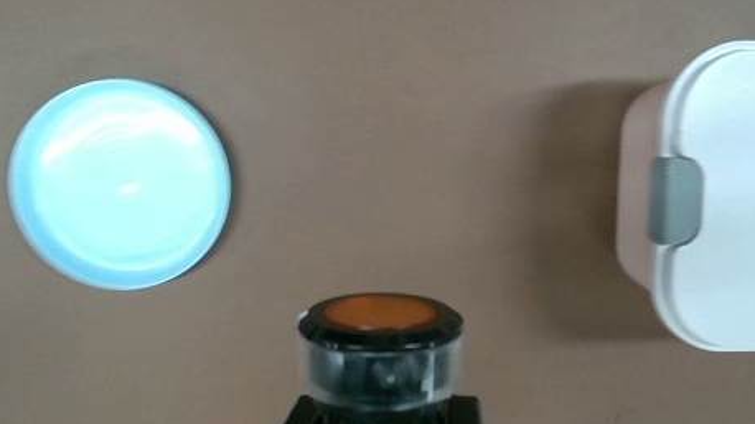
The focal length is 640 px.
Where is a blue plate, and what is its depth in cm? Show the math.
Position in the image: (119, 183)
Edge pixels: (9, 184), (231, 184)
Size in pixels = 231 - 9 = 222 px
Real size ≈ 19.1 cm
Distance = focal length × real size / size in pixels = 640 × 19.1 / 222 = 55.1 cm
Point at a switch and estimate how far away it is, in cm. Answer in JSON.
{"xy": [381, 345], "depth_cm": 13.2}
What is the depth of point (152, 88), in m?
0.555
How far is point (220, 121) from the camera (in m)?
0.579
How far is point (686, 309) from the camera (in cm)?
48.4
